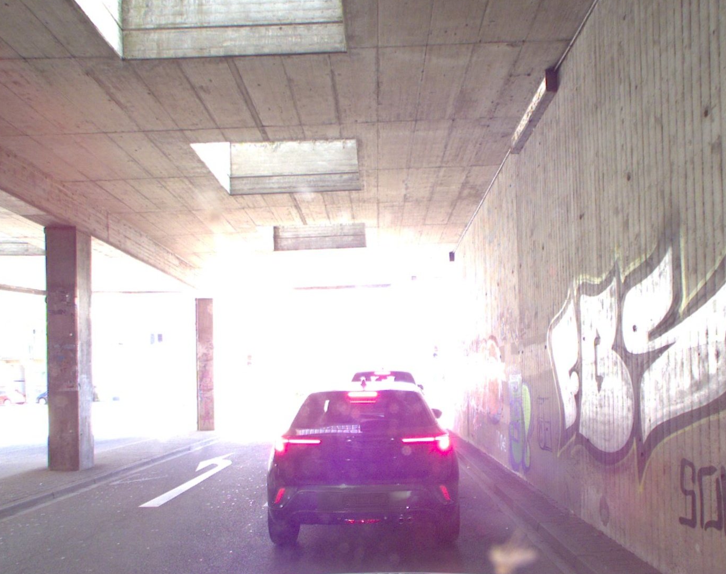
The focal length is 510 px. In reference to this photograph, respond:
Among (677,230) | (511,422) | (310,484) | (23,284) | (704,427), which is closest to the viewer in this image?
(704,427)

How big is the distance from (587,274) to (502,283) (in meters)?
3.42

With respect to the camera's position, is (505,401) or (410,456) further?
(505,401)

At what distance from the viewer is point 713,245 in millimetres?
3116

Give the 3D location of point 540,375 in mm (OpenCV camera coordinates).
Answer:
(2288, 1127, 6360)

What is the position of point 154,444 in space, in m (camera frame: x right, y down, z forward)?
(-4.96, 3.73, 11.97)

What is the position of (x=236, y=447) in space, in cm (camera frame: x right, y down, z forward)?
(-297, 379, 1181)

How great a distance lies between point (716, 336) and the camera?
3.02 m

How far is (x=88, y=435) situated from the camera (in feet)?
28.5

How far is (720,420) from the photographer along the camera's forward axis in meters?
2.89

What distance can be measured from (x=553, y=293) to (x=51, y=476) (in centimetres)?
779

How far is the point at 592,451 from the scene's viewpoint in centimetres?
464

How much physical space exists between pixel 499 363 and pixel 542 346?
7.49ft

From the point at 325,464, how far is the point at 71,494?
4780mm

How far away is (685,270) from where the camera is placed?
11.1 ft

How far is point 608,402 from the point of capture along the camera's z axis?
4389 mm

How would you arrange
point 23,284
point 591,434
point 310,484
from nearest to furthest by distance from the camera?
point 310,484, point 591,434, point 23,284

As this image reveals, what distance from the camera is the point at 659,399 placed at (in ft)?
11.8

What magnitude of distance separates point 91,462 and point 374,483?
6.73 m

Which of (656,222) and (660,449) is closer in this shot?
(660,449)

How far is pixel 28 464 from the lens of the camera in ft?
32.5

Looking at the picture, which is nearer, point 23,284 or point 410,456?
point 410,456

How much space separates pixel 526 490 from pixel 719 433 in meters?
3.74
